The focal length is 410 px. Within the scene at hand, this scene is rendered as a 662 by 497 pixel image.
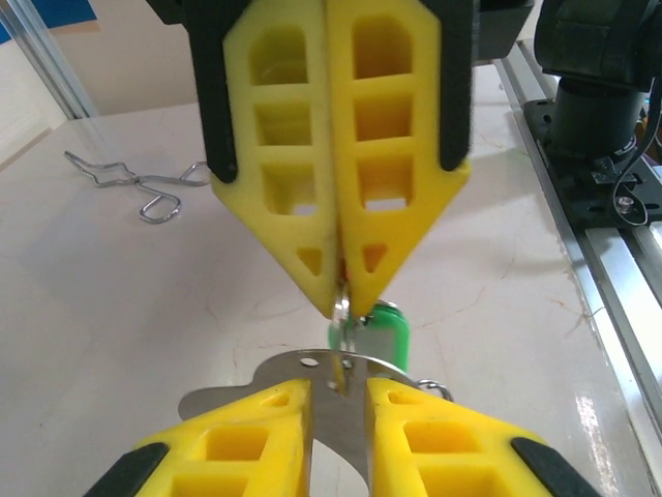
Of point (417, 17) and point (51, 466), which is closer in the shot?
point (417, 17)

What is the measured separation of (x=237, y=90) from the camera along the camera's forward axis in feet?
0.245

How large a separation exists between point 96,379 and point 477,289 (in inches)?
10.72

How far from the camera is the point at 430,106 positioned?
0.072 m

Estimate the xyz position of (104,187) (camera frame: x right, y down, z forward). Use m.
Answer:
(-0.274, -0.073, 0.489)

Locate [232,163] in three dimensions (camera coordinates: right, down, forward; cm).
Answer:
(-1.9, -1.6, 7.7)

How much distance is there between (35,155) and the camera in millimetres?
606

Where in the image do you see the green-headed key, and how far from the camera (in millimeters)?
(392, 333), 105 millimeters

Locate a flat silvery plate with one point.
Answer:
(212,398)

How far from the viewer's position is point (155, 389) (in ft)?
0.878

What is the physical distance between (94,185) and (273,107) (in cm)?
51.0

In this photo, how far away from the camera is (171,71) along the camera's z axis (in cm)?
69.4

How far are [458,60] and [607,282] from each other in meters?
0.255

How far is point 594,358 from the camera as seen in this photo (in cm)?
22.8

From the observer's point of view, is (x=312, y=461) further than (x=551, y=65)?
No

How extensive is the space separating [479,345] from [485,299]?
0.036 metres

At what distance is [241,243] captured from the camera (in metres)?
0.362

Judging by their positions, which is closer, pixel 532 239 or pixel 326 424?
pixel 326 424

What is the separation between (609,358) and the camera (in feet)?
0.742
